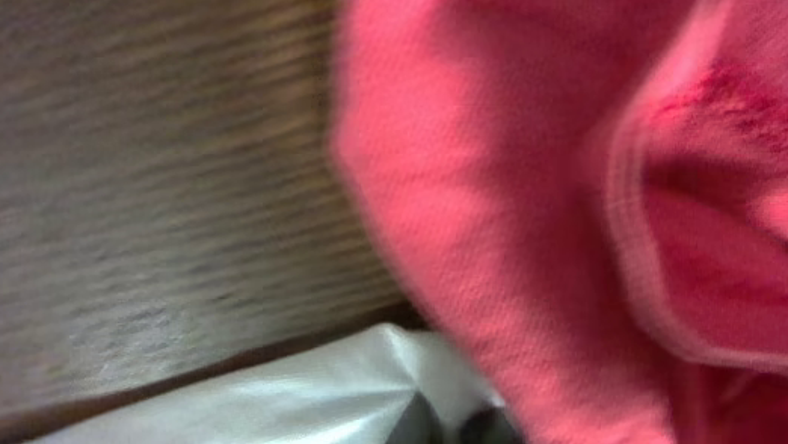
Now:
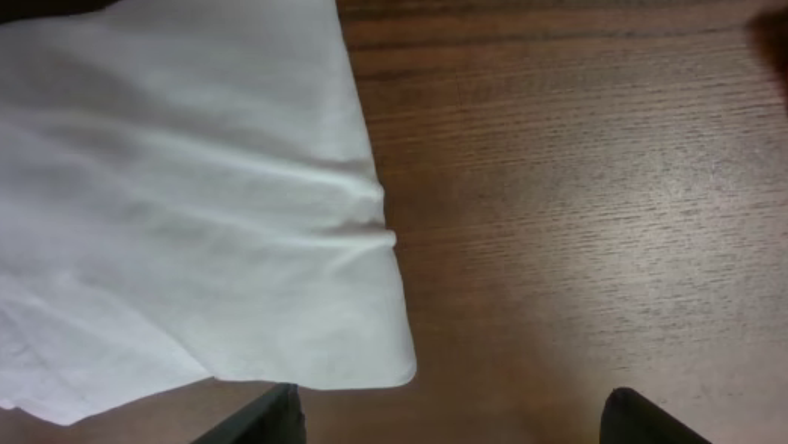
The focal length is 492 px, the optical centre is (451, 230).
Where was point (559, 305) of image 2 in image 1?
out of view
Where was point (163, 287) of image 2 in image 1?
out of view
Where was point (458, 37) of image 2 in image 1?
out of view
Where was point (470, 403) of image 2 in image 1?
out of view
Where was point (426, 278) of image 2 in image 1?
out of view
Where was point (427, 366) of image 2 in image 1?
out of view
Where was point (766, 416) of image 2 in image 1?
out of view
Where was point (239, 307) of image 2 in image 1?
out of view
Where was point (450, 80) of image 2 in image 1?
out of view
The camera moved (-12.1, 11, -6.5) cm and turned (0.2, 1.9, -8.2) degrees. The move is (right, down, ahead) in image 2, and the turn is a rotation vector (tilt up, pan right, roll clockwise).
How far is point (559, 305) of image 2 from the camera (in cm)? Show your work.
Match in image 1: out of view, so can't triangulate
Depth by eye ≈ 22.3 cm
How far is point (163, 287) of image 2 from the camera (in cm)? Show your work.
Match in image 1: out of view, so can't triangulate
Depth by eye ≈ 19.7 cm
